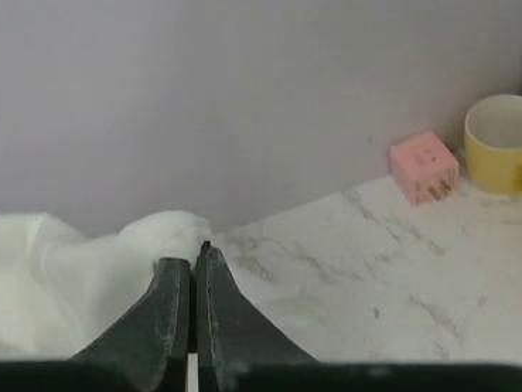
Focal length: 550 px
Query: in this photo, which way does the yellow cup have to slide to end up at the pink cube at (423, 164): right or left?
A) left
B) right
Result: A
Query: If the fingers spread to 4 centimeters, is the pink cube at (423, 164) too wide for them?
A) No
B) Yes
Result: B
